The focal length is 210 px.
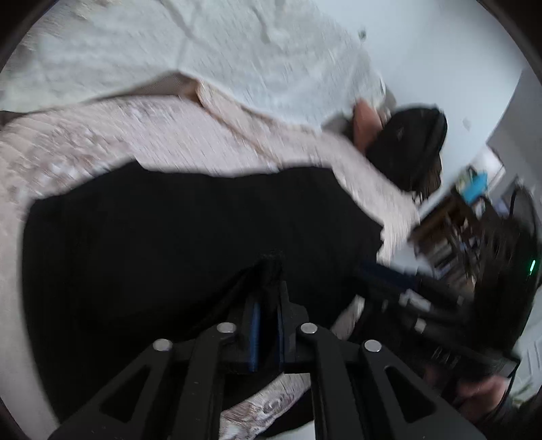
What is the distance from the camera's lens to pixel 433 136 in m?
0.649

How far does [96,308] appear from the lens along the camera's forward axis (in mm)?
89

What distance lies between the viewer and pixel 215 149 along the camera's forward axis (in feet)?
0.957

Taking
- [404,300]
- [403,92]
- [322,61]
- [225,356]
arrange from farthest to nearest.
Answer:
[403,92], [322,61], [404,300], [225,356]

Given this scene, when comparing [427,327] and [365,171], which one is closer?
[427,327]

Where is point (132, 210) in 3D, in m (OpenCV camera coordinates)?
(-0.111, -0.018, 0.145)

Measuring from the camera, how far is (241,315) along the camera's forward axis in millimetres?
87

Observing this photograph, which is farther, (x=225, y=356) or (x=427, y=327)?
(x=427, y=327)

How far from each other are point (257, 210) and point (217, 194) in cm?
4.3

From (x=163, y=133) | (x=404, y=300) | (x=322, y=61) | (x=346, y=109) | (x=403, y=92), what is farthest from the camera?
(x=403, y=92)

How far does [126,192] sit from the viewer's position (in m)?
0.152

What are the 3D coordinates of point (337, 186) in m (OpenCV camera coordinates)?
(0.112, -0.074, 0.313)

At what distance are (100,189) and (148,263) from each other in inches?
3.41

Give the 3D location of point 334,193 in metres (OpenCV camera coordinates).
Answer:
(0.100, -0.059, 0.295)

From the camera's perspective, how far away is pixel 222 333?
71mm

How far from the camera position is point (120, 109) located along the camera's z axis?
0.267 meters

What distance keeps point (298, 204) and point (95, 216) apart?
20.9cm

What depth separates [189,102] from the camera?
40.2 cm

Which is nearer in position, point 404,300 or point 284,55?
point 404,300

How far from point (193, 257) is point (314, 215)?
0.153 metres

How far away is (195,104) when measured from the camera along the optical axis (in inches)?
16.03

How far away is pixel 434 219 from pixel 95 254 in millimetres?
2228

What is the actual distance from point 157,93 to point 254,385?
561mm
